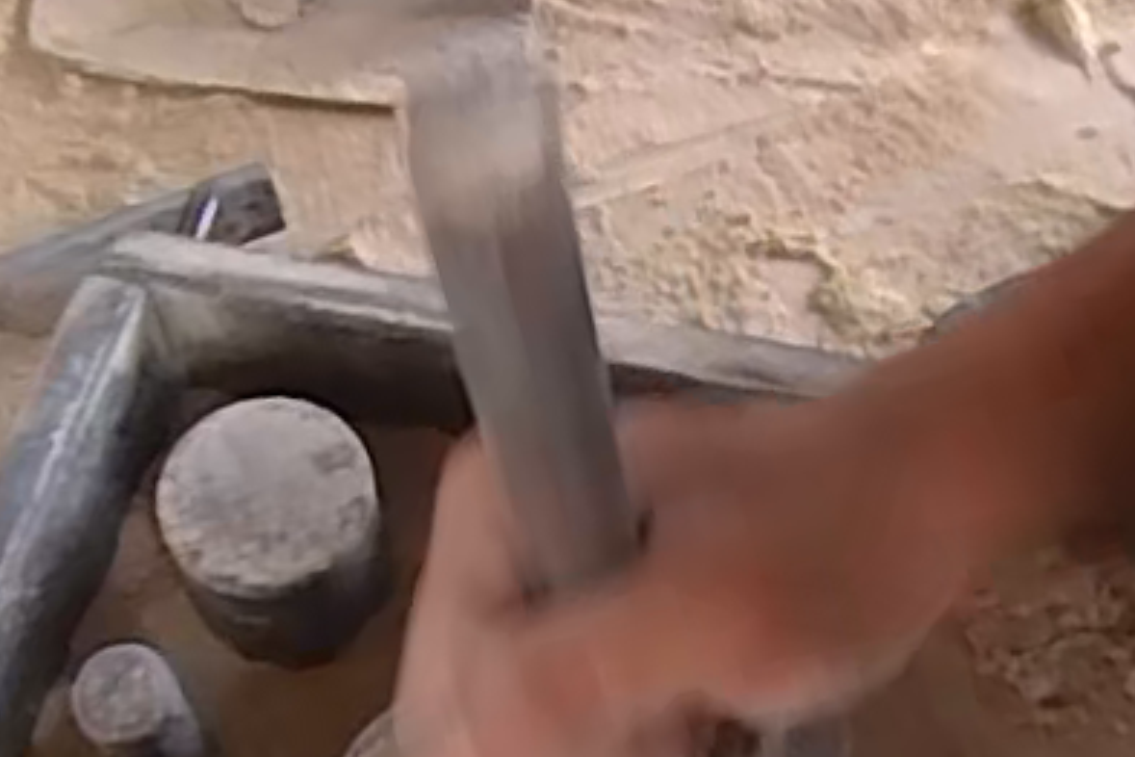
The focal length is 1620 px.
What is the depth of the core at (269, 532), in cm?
47.2
